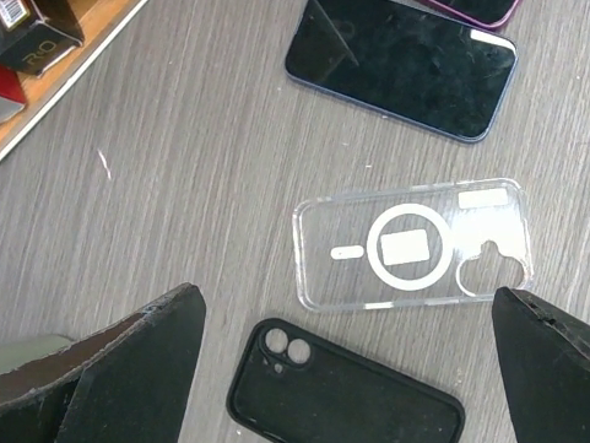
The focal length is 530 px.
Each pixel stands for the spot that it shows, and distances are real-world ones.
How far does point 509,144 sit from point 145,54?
0.274 m

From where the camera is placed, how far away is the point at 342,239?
1.169 ft

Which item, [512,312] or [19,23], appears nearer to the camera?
[512,312]

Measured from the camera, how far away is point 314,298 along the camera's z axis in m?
0.360

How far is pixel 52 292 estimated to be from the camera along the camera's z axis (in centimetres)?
43.0

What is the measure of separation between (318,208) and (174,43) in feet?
0.547

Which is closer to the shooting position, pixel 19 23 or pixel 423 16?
pixel 423 16

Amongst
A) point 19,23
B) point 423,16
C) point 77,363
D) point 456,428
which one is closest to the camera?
point 77,363

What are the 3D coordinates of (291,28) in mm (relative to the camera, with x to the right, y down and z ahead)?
(-1, -135, 379)

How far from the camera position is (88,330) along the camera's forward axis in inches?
16.44

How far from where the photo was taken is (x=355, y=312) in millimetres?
351

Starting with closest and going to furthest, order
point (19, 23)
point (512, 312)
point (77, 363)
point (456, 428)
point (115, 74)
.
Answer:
point (77, 363), point (512, 312), point (456, 428), point (19, 23), point (115, 74)

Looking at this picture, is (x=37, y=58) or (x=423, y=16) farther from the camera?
(x=37, y=58)

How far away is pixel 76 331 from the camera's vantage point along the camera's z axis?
1.381ft

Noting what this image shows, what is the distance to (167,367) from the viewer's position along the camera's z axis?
0.402 feet

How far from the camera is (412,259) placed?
1.110 ft

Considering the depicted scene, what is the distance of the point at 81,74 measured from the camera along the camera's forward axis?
0.434m

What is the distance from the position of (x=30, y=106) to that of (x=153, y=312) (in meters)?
0.368

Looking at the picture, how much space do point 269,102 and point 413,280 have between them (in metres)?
0.160

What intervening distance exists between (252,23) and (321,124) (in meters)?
0.092

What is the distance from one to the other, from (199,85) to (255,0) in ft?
0.239

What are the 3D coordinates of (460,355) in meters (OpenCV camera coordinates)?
(0.106, 0.085, 0.326)

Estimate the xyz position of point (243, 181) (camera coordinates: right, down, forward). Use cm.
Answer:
(-3.5, -2.8, 38.3)
